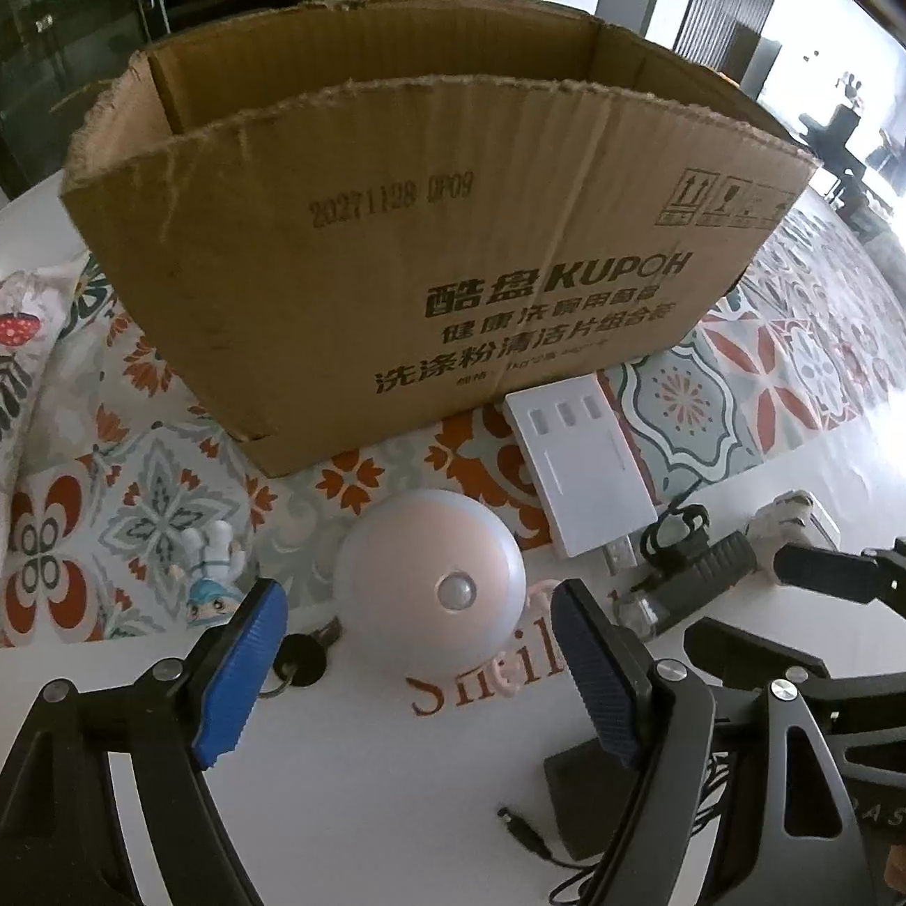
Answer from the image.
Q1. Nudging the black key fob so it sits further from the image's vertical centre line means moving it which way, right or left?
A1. left

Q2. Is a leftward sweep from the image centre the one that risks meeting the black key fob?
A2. yes

